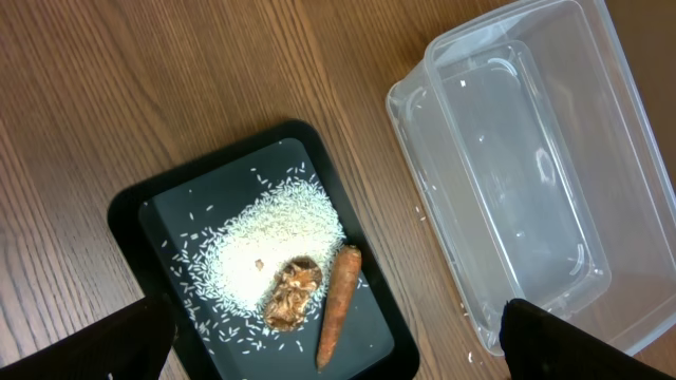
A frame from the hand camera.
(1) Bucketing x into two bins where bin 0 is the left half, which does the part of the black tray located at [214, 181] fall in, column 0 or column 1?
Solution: column 0
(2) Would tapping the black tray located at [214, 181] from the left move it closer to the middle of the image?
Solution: yes
